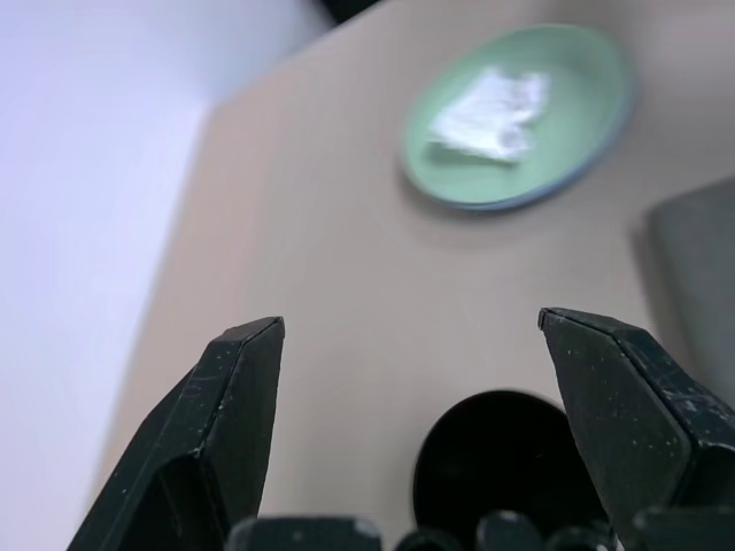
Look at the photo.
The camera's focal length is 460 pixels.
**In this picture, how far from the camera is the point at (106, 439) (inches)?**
18.9in

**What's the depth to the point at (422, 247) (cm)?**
37.5cm

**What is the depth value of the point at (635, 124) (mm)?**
326mm

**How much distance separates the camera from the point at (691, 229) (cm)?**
26.6cm

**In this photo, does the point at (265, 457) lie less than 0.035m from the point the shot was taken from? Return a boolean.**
False

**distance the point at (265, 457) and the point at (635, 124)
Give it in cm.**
35.5cm

